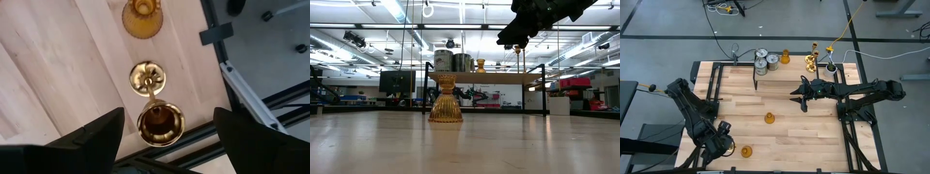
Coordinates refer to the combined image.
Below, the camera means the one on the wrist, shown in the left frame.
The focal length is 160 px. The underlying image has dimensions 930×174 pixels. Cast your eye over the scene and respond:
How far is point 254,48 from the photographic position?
1.102m

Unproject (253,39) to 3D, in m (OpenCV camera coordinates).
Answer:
(0.683, -0.346, 1.089)

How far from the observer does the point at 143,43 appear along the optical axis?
27.9 cm

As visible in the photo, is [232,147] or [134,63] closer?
[232,147]

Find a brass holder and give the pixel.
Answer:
(155, 108)

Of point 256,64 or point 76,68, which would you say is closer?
point 76,68

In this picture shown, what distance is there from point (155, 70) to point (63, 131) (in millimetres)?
212

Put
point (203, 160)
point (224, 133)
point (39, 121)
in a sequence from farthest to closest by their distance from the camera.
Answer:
point (203, 160) > point (39, 121) > point (224, 133)

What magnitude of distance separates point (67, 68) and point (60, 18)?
8.3 centimetres

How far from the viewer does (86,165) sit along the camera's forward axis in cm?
6.1

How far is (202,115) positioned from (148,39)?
18.7 centimetres

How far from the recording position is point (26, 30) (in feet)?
0.834

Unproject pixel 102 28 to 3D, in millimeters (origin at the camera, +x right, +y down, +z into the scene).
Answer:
(-93, -102, 266)

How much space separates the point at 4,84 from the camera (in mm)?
269

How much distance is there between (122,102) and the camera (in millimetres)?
300

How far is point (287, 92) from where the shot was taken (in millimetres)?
319

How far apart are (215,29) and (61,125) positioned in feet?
1.106

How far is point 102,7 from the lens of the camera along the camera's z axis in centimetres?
25.9
